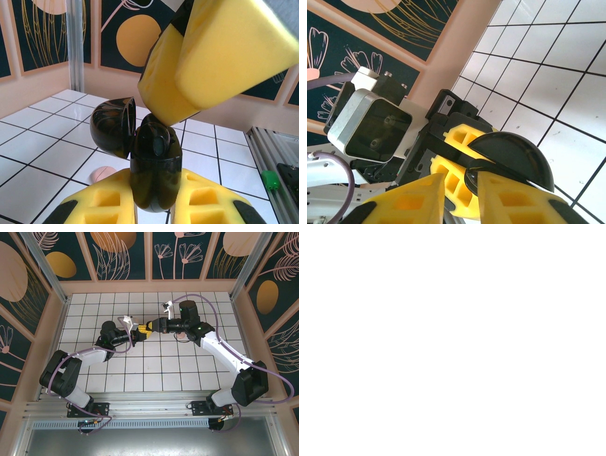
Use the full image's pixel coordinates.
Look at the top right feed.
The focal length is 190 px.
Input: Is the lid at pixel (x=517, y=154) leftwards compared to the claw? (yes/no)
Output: No.
